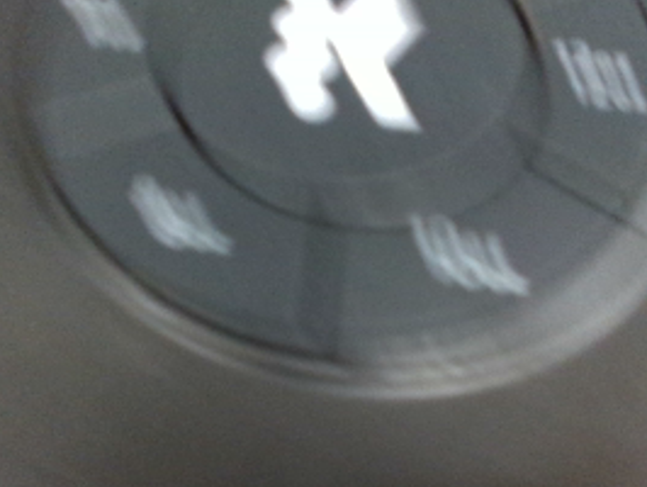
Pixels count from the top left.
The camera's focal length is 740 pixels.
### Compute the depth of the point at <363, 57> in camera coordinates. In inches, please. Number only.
3.2

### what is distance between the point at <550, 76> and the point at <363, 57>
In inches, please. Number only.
0.8

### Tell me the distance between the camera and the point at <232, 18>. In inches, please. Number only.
3.3

